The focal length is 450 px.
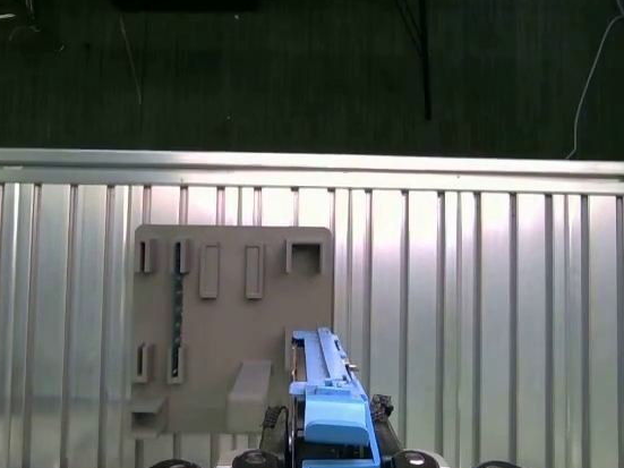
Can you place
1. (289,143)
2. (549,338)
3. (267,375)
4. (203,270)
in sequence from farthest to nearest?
(289,143), (549,338), (203,270), (267,375)

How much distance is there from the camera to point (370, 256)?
480 mm

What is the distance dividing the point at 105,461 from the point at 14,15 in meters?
1.160

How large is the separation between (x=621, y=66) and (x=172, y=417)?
4.899 feet

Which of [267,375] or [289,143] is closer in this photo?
[267,375]

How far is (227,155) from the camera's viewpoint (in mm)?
474

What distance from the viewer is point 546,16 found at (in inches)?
50.93

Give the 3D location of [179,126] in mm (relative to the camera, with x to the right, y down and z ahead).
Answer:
(-369, -299, 1235)

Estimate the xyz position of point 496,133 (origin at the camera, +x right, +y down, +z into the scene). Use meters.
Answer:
(0.515, -0.281, 1.263)

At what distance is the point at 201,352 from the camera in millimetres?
460

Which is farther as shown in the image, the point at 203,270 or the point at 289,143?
the point at 289,143

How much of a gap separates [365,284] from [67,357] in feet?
1.062

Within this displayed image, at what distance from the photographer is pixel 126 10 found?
124.7 centimetres

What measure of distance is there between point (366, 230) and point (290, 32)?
0.962 metres

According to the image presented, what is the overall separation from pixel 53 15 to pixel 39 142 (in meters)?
0.365

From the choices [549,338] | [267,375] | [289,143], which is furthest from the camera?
[289,143]

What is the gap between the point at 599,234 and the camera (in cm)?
49.3

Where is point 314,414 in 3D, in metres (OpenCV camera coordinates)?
(0.001, 0.053, 0.130)

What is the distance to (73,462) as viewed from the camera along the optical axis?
0.456m

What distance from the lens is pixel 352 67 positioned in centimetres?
125.4

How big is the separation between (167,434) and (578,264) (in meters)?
0.475

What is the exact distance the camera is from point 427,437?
1.561ft

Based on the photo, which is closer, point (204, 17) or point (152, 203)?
point (152, 203)
